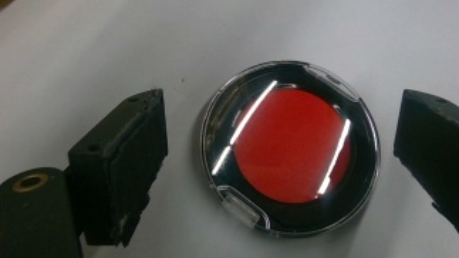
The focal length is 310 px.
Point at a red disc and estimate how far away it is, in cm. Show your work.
Location: (286, 146)
Edge pixels: (264, 193), (325, 102)
Size in pixels = √((325 - 264)² + (193 - 102)²) = 110 px
Real size ≈ 3.9 cm
Distance = focal length · real size / size in pixels = 310 · 3.9 / 110 = 11.0 cm
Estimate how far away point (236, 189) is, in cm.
10.1
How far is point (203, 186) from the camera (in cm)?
11.0
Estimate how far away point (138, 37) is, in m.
0.134
